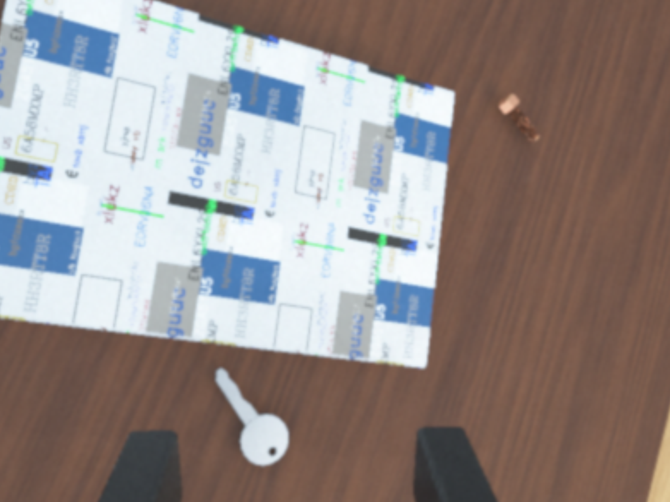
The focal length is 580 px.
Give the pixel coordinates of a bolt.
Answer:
(518,117)

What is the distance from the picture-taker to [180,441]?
0.777ft

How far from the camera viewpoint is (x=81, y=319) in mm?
204

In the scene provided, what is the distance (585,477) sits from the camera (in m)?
0.314

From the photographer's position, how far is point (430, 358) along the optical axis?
28.5 cm

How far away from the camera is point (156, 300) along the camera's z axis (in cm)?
21.5

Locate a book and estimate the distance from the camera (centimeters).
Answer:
[197,182], 22.4 centimeters

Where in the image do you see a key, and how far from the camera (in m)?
(254, 427), 0.245 m

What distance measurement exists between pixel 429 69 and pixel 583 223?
12.2 centimetres

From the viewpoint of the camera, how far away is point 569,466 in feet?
1.020

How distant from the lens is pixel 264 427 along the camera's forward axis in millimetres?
247

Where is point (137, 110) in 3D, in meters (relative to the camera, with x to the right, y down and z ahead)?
(-0.074, -0.053, 0.218)

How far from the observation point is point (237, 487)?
0.800 ft

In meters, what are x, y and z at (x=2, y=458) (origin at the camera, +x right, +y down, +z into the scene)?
(-0.124, 0.077, 0.212)
